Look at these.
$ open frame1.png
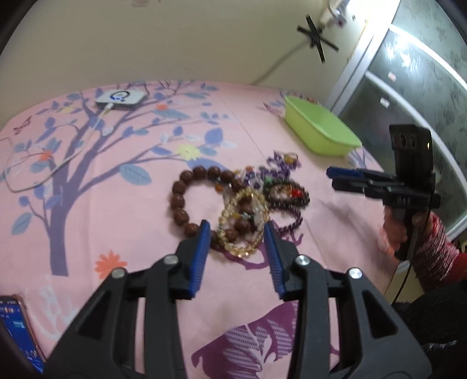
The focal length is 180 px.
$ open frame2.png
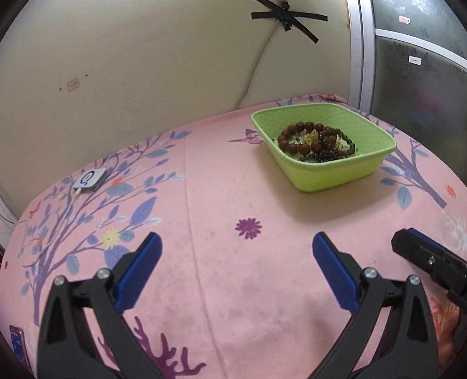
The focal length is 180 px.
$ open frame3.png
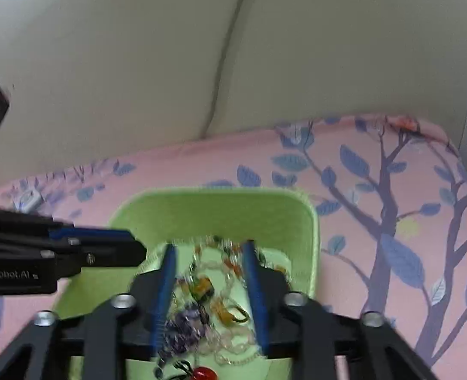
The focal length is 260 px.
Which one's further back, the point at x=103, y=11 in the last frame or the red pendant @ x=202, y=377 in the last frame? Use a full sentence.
Comparing how far the point at x=103, y=11 in the last frame and the red pendant @ x=202, y=377 in the last frame are from the camera, the farther is the point at x=103, y=11 in the last frame.
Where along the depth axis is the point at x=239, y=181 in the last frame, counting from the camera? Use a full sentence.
The range from the camera to the point at x=239, y=181 in the last frame is 302 mm.
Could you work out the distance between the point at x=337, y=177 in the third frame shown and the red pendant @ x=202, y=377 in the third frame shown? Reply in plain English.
Straight-line distance, the point at x=337, y=177 in the third frame shown to the red pendant @ x=202, y=377 in the third frame shown: 222 mm.
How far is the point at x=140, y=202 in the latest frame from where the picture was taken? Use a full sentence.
The distance from the camera to the point at x=140, y=202 in the latest frame is 230 mm.
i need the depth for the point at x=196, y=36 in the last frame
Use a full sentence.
Relative to the camera, the point at x=196, y=36 in the last frame sits at a depth of 266 mm.
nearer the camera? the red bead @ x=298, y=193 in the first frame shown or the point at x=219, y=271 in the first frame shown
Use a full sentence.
In the depth comparison of the red bead @ x=298, y=193 in the first frame shown and the point at x=219, y=271 in the first frame shown, the closer one is the point at x=219, y=271 in the first frame shown.
